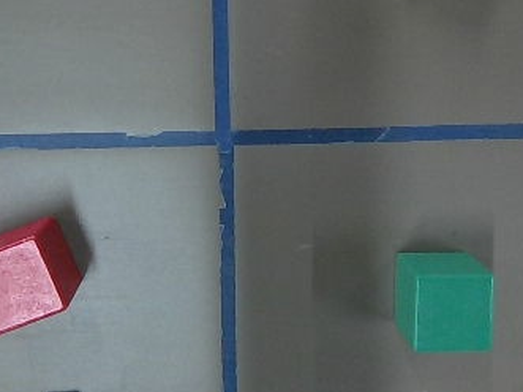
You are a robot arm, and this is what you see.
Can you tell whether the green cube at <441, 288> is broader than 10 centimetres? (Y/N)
N
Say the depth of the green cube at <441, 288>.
42.1 centimetres
